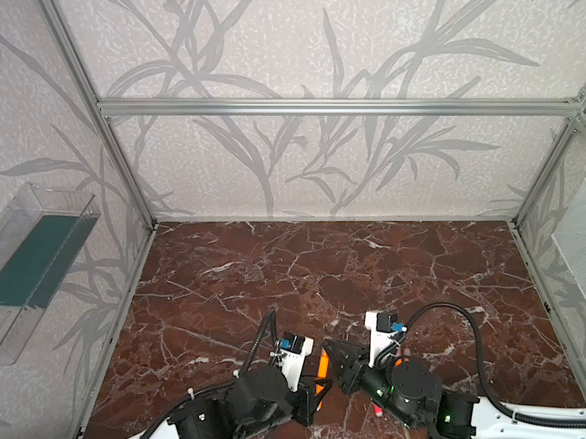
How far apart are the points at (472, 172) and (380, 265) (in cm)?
39.0
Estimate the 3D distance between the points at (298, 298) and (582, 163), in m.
0.819
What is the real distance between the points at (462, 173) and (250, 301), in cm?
72.1
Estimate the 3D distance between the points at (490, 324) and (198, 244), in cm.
85.5
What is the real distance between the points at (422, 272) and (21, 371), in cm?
96.0
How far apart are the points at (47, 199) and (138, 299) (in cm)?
35.1
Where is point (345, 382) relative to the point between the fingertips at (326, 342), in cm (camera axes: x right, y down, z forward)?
2.9, 4.9, -7.6
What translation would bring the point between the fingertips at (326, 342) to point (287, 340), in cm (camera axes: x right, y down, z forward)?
-6.7, -2.0, -7.0
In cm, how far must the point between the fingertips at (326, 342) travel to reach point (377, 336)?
11.2
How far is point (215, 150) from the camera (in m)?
1.085
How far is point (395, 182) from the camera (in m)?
1.182
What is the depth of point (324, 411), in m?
0.862
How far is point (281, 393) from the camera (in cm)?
55.2
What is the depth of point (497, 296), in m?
1.061
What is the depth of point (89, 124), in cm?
96.5
